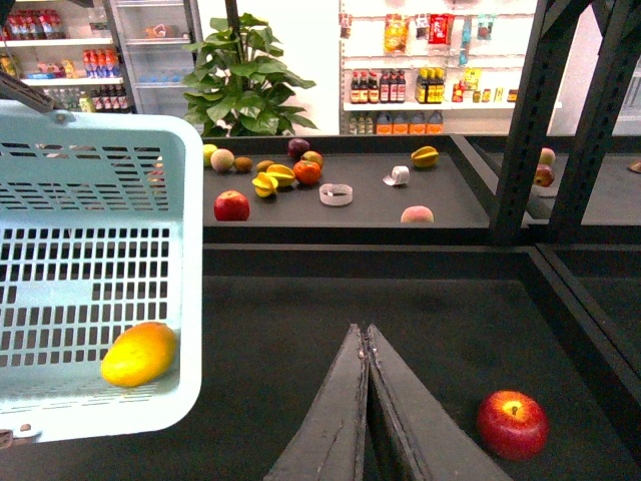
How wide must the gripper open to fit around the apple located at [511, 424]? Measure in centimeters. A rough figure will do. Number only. 8
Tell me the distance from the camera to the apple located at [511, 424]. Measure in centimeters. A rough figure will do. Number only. 48
